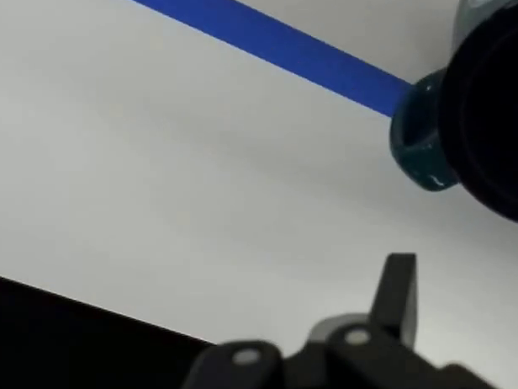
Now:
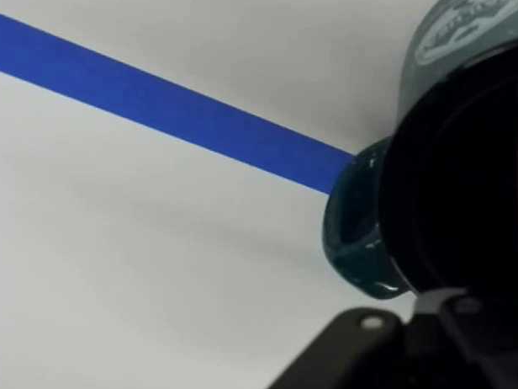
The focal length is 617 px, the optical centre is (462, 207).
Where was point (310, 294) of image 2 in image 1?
[368, 202]
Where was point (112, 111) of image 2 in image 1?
[224, 40]
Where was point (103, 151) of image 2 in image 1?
[214, 72]
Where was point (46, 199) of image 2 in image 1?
[166, 110]
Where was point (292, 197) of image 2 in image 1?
[360, 118]
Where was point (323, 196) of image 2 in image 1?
[385, 118]
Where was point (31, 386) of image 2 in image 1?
[138, 269]
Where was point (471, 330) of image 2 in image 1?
on the gripper
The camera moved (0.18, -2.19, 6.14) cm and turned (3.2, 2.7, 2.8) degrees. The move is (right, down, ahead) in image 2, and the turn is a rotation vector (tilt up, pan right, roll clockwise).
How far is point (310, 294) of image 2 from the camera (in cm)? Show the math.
Same point in image 1: (368, 202)
Lens distortion: small
With the camera's turn undone = (368, 202) rotated by (-3.2, -2.7, -2.8) degrees = (339, 242)
Shift in y = 242 - 294 = -52 px
Pixels from centre = 242 - 207 = 35 px
Depth = (focal length × move down - pixels from centre × move ahead) / shift = (617 × (-2.19) - 35 × 6.14) / (-52) = (-1351.23 - 214.9) / (-52) = -1566.13 / (-52) = 30.1 cm
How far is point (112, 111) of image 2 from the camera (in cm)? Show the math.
Same point in image 1: (224, 40)
Lens distortion: small
With the camera's turn undone = (224, 40) rotated by (-3.2, -2.7, -2.8) degrees = (186, 86)
Shift in x = 186 - 112 = 74 px
Pixels from centre = 186 - 462 = -276 px
Depth = (focal length × move right - pixels from centre × move ahead) / shift = (617 × 0.18 - (-276) × 6.14) / 74 = (111.06 - (-1694.64)) / 74 = 1805.7 / 74 = 24.4 cm
